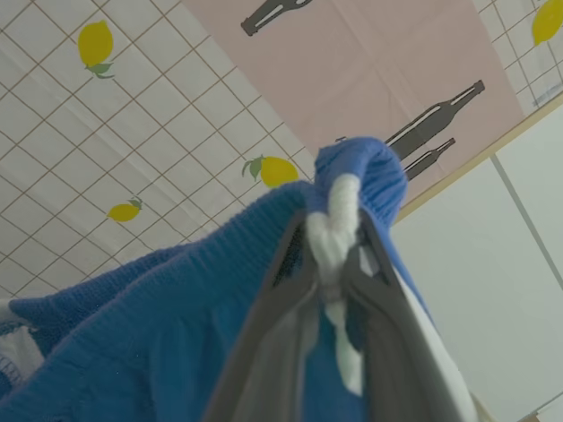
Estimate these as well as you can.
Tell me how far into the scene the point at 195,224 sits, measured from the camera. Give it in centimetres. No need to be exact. 67 cm
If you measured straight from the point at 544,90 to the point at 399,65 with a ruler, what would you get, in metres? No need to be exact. 0.26 m
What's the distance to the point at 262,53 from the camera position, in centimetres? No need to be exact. 56 cm
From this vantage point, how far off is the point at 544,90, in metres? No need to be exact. 0.66 m
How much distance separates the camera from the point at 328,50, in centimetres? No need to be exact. 57 cm
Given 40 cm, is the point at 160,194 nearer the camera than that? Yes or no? no
